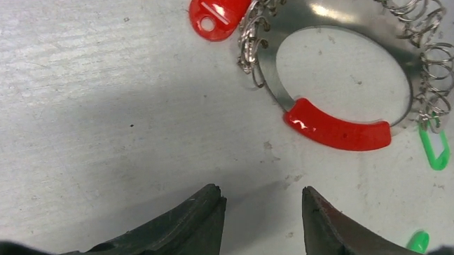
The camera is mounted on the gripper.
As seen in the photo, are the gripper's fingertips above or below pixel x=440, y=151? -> Below.
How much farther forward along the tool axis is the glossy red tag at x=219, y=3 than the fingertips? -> Approximately 6.0 centimeters.
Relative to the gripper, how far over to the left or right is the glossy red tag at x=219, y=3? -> 1.9 centimeters to the left.
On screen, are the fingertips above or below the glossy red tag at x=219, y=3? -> Below.
